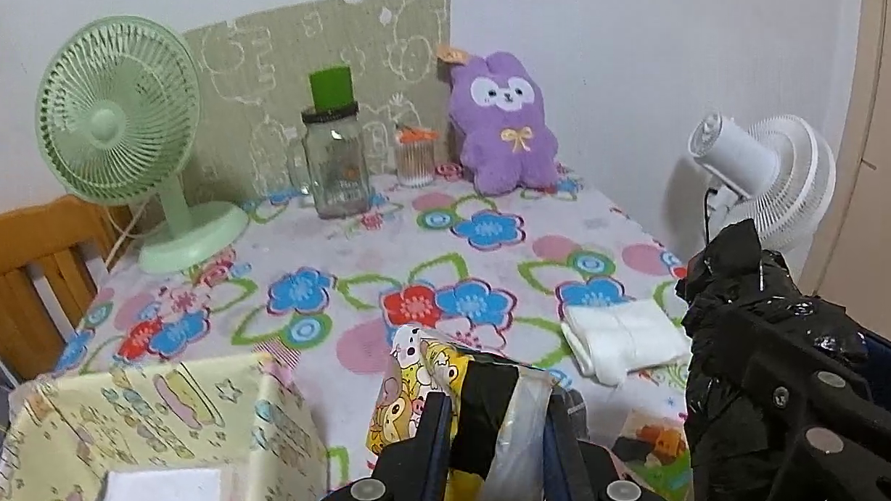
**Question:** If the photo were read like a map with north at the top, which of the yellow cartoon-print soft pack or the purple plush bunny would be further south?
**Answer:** the yellow cartoon-print soft pack

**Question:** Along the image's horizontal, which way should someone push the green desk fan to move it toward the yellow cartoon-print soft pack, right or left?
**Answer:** right

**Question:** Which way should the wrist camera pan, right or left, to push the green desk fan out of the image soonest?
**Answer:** right

